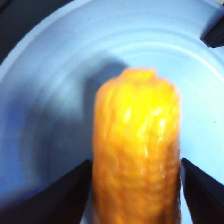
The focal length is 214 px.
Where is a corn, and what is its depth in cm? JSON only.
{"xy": [135, 156], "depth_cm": 10.2}
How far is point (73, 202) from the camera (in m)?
0.10
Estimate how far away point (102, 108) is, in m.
0.11
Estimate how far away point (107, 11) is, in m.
0.13
